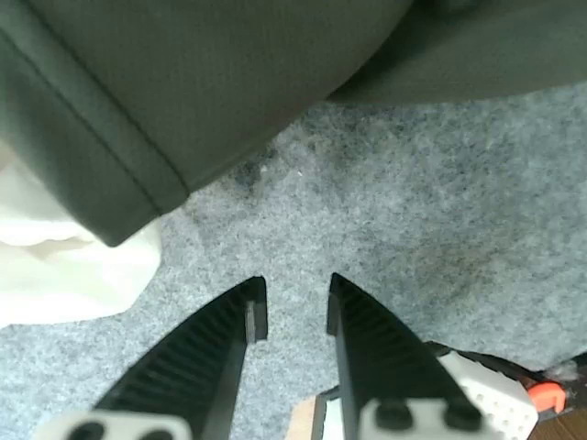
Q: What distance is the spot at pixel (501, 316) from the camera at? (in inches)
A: 6.9 in
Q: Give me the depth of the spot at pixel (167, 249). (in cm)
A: 14.9 cm
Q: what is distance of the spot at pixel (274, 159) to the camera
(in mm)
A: 131 mm
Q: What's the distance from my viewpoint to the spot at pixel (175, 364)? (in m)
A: 0.094 m
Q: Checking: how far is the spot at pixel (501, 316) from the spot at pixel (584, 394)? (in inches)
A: 2.3 in
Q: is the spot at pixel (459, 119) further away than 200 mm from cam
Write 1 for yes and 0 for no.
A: 0
